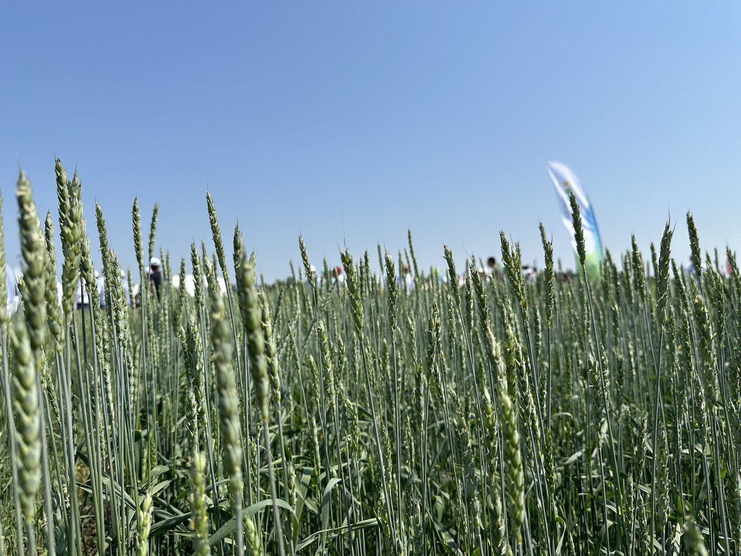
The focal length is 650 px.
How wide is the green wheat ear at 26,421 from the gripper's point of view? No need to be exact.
Probably around 11 mm.
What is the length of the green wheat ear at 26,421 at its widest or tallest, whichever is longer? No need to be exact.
93 mm, roughly.
